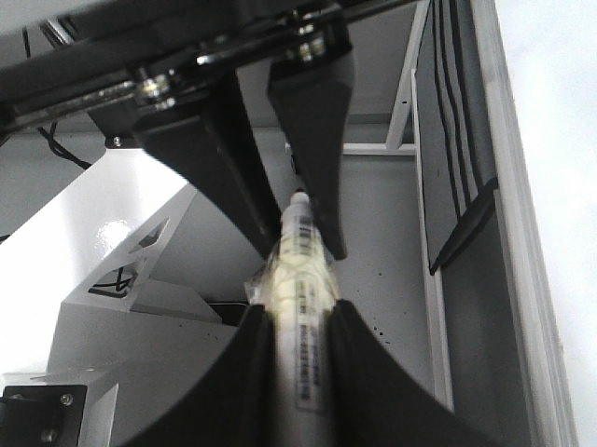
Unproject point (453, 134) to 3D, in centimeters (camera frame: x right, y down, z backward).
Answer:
(18.3, -9.6, -55.3)

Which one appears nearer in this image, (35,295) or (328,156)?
(328,156)

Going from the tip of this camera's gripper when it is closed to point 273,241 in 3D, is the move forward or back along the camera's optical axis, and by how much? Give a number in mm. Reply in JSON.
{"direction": "forward", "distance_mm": 30}

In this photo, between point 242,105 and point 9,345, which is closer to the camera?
point 242,105

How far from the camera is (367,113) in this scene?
3.954ft

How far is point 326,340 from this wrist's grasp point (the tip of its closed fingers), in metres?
0.014

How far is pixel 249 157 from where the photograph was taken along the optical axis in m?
0.148

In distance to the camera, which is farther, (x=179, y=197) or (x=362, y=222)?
(x=362, y=222)

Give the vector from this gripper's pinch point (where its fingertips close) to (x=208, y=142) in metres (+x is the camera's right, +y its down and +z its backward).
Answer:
(-0.025, -0.051, -0.002)

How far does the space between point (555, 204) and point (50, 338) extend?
47.8 centimetres

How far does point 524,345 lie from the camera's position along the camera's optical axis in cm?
27.8

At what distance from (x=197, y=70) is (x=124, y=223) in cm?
38.4

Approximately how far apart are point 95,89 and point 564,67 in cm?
30.2

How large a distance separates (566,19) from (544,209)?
0.134m

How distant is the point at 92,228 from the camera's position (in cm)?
47.3

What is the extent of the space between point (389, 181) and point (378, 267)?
247 mm

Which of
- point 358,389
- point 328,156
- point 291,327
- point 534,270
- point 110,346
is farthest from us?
point 110,346

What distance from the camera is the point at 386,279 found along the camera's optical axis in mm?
1134

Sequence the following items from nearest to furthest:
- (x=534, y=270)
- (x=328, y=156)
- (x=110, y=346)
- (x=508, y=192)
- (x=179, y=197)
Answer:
1. (x=328, y=156)
2. (x=534, y=270)
3. (x=508, y=192)
4. (x=179, y=197)
5. (x=110, y=346)

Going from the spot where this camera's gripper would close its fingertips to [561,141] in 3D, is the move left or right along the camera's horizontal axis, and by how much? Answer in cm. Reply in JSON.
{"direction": "right", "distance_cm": 16.6}

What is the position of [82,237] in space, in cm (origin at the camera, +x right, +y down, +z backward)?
(-22.7, 2.4, -47.6)

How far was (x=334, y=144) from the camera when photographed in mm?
124

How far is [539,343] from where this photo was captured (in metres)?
0.269

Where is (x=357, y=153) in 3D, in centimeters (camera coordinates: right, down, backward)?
(14.7, -16.1, -121.0)

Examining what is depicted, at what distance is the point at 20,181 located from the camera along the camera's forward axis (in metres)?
1.352

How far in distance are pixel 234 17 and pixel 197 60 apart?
0.016 meters

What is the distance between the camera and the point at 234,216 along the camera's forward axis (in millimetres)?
138
